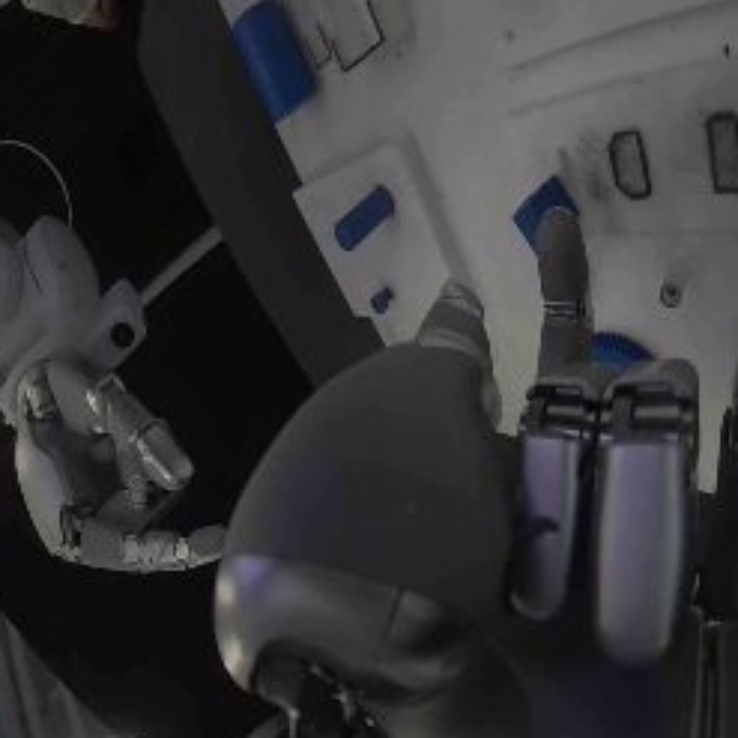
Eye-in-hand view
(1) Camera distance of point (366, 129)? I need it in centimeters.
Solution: 23.2 centimeters
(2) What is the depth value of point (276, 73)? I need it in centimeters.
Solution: 22.6 centimeters
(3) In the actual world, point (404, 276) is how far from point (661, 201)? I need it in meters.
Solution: 0.171 meters
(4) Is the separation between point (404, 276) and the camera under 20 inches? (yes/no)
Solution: yes
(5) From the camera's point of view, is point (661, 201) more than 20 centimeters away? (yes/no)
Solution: no
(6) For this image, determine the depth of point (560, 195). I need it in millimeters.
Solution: 143 millimeters
